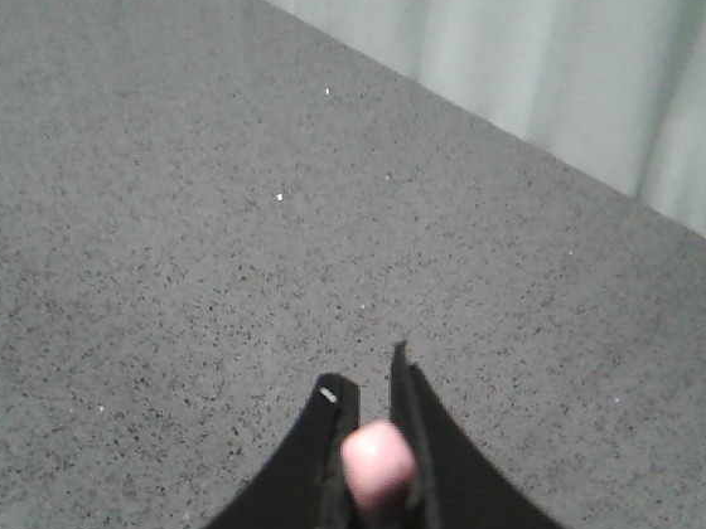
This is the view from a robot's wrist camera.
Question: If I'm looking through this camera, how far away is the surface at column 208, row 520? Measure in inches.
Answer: 13.3 inches

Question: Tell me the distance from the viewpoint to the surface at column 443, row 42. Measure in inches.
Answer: 23.7 inches

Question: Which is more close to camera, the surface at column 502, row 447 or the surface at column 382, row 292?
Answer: The surface at column 502, row 447

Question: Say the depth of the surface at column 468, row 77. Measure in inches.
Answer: 23.8 inches

